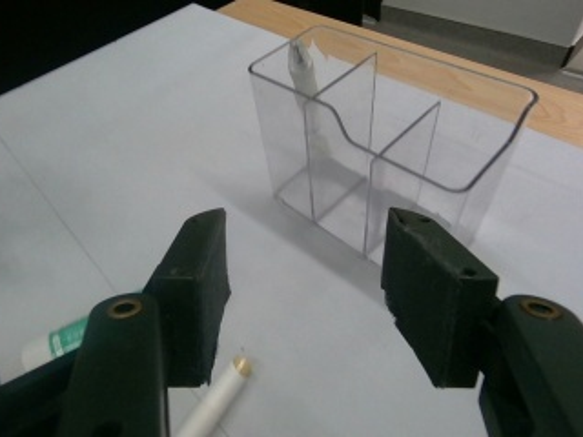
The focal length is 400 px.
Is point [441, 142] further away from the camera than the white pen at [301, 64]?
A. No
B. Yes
B
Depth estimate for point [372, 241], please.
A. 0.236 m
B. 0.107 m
A
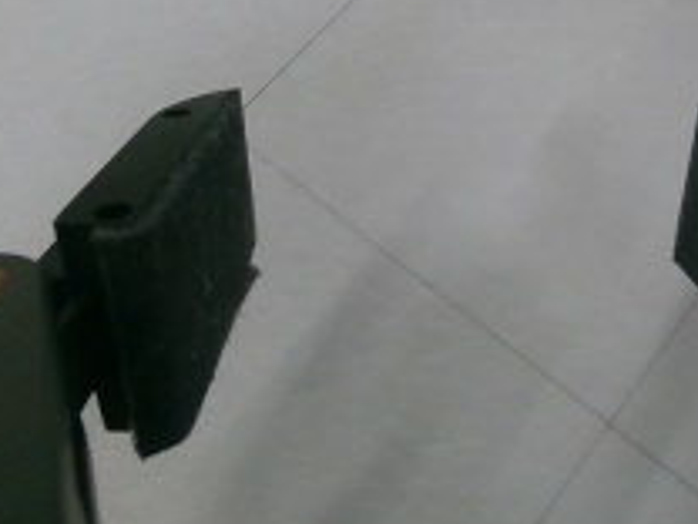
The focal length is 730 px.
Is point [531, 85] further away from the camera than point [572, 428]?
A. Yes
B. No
A
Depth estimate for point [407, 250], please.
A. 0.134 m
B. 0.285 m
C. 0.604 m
A
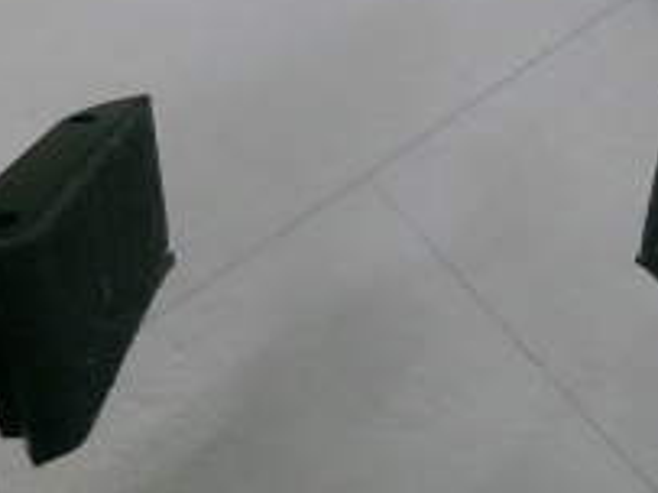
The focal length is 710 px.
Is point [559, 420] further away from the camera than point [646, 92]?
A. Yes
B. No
B
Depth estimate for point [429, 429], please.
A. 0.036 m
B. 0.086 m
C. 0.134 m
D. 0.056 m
C
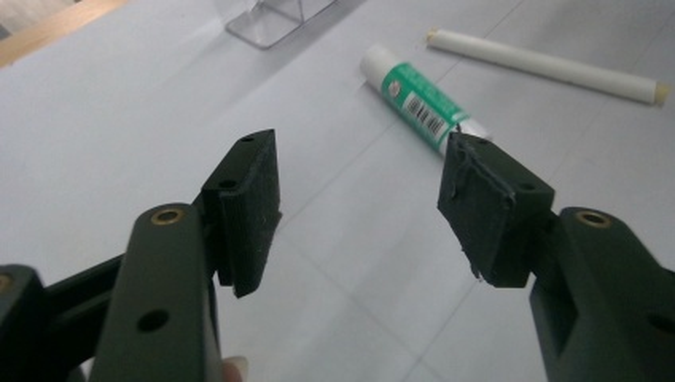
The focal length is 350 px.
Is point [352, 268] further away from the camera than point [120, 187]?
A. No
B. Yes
A
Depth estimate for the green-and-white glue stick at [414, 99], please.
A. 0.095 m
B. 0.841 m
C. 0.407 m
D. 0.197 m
D
